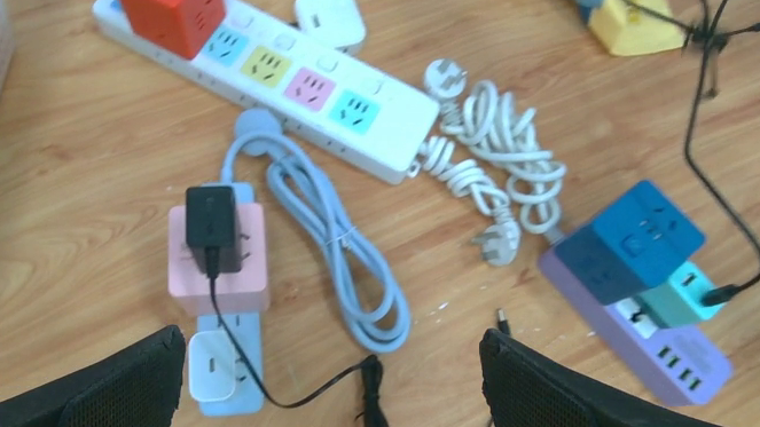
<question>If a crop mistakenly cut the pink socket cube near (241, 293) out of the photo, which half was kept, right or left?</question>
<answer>right</answer>
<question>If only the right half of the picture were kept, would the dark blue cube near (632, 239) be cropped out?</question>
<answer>no</answer>
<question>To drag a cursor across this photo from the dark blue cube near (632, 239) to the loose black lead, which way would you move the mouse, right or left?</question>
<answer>left</answer>
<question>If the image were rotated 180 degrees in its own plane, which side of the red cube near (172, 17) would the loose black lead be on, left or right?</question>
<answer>left</answer>
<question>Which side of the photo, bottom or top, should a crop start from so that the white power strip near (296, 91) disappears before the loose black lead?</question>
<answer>top</answer>
